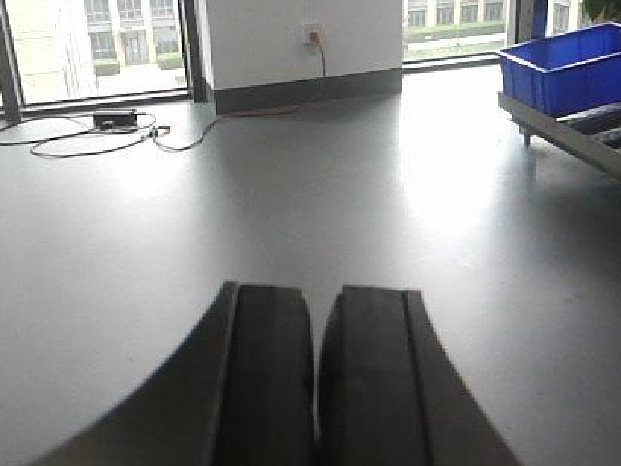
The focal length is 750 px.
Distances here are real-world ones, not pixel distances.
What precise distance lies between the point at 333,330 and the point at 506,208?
7.794ft

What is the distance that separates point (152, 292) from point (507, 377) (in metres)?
0.953

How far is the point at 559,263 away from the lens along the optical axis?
2.074 meters

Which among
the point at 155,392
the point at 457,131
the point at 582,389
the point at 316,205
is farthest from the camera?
the point at 457,131

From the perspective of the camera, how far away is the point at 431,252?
217.0 centimetres

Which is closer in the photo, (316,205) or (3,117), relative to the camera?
(316,205)

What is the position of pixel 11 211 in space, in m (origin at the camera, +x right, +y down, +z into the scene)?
(-1.026, -0.074, 2.586)

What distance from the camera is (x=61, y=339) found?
73.13 inches

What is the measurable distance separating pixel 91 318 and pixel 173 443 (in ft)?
6.409

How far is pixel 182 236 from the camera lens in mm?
2337

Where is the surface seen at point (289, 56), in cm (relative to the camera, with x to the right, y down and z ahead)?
(-9.7, -81.2, 342.3)

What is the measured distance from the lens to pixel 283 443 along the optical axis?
0.287 feet

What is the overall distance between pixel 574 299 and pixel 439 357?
191.5 cm

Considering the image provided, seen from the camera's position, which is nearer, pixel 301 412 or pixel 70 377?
pixel 301 412

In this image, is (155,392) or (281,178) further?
(281,178)

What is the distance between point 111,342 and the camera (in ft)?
6.040

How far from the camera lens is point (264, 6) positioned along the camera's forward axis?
3.293m

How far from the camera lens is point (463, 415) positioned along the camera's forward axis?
3.65 inches

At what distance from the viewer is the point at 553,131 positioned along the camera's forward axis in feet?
8.010

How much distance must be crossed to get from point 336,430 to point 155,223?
7.832 feet

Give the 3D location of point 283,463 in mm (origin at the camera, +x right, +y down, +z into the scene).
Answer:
(-3, 25, 85)

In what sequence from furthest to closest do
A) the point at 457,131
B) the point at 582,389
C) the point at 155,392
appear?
the point at 457,131 > the point at 582,389 > the point at 155,392

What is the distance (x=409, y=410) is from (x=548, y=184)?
2574 mm
